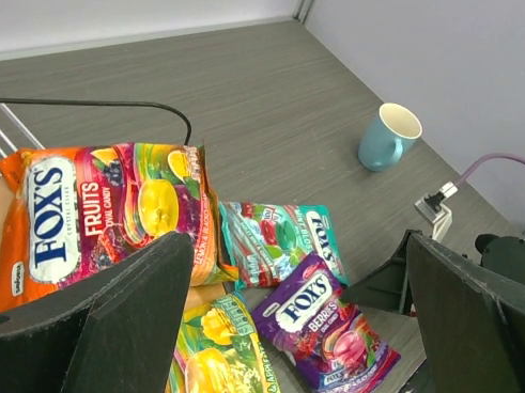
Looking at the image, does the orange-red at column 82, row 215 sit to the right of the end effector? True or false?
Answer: False
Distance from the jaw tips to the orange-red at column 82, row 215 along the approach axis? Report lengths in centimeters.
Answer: 9.2 cm in the pointing direction.
